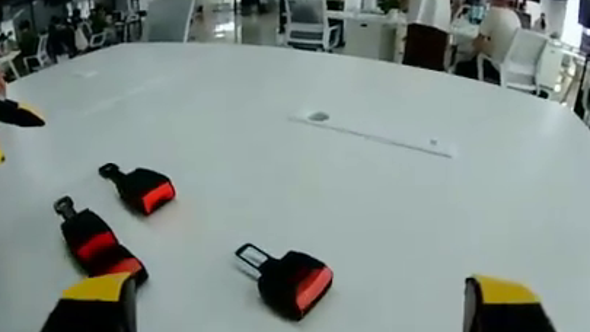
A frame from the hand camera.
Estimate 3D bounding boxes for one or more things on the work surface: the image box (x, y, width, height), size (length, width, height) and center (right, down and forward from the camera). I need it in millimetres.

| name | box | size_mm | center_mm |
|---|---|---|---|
| black red seatbelt buckle | [236, 243, 98, 77] | [81, 45, 28] | [-14, 99, 244] |

